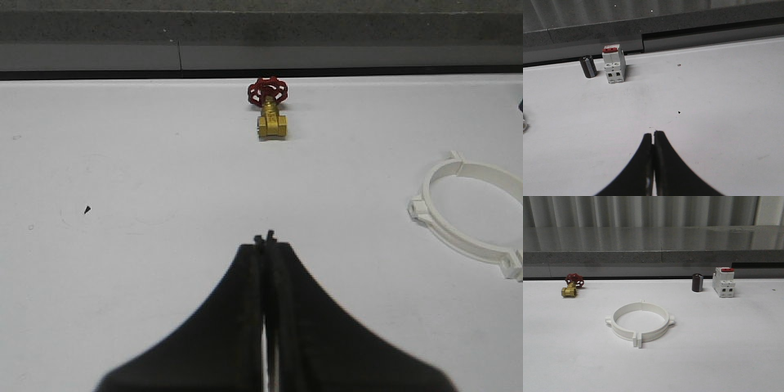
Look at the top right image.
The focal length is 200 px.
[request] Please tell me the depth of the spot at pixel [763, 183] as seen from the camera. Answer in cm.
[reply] 23.7 cm
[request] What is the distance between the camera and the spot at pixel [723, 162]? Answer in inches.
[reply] 10.5 in
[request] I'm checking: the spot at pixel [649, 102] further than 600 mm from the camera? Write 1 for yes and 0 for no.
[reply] 0
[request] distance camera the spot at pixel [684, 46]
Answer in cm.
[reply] 56.2 cm
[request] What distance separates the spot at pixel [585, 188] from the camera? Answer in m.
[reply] 0.259 m
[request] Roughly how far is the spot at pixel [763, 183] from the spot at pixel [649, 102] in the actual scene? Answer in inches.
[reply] 8.6 in
